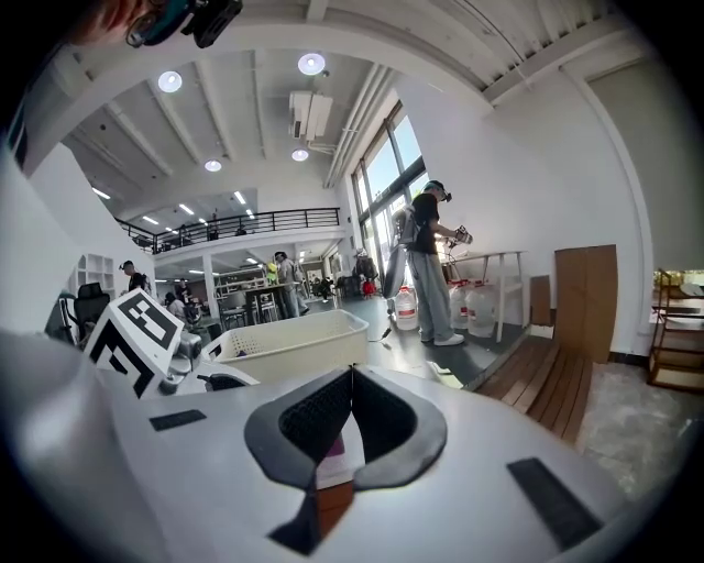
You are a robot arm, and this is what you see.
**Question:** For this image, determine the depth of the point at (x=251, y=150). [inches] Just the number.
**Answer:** 168.9

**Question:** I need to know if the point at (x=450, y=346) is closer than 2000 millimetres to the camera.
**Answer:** yep

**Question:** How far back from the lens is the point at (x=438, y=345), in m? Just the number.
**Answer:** 1.332

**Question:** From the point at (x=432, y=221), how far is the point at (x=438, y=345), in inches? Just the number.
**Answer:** 41.6

